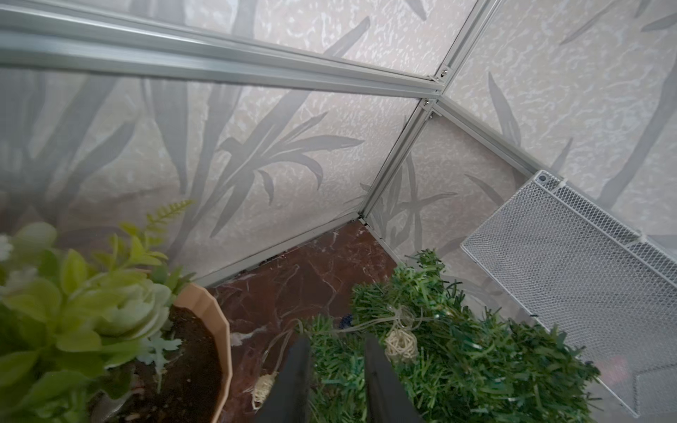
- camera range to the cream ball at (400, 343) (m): 0.206
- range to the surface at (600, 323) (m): 0.443
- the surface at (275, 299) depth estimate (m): 0.481
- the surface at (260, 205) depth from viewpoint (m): 0.452
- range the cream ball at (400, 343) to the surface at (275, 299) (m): 0.335
